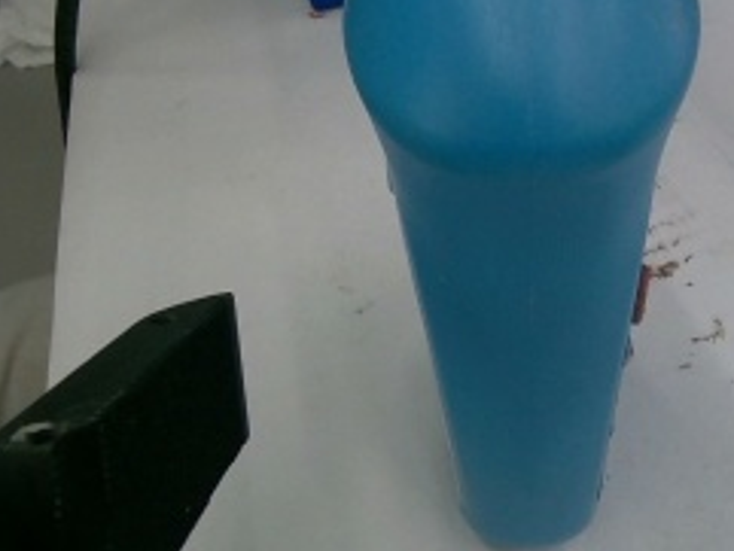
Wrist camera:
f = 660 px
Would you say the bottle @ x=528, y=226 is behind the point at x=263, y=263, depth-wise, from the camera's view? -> nope
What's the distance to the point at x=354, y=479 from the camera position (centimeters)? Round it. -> 22 cm, roughly.
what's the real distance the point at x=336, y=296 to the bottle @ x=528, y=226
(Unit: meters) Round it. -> Straight line: 0.19 m.
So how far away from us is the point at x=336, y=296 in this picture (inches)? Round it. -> Estimated at 11 in.
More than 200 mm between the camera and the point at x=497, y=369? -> nope
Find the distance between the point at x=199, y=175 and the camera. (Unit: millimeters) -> I'd say 338 mm.
